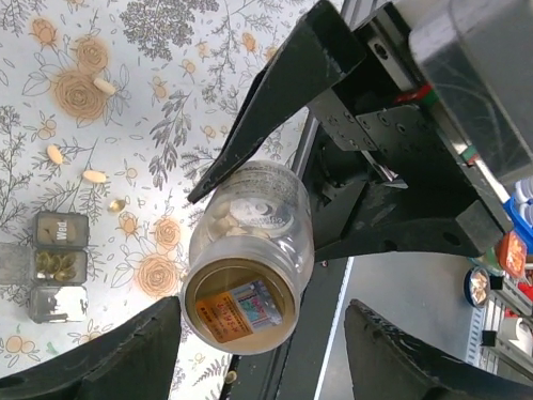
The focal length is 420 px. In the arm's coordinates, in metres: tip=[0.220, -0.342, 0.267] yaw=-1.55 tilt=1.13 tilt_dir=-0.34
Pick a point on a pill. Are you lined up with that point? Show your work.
Pill: pixel (96, 178)
Spot straight below the gripper: (260, 306)
Offset right in the image ≈ 0.003 m
Offset up in the image ≈ 0.111 m
Image right, in the arm's axes = (cos(yaw), sin(yaw)) = (cos(-1.55), sin(-1.55)) = (0.021, -1.000)
Image up, in the arm's axes = (-sin(yaw), cos(yaw)) = (1.000, 0.021)
Move = offset right * image right + offset up * image up = 0.003 * (0.021, -1.000) + 0.111 * (1.000, 0.021) = (0.111, -0.001) m
Target = tip + move = (0.220, -0.342) + (0.111, -0.001) = (0.331, -0.343) m
Length of the move = sqrt(0.111^2 + (-0.001)^2) = 0.111 m
Lined up (within 0.02 m)? 0.111 >= 0.02, so no
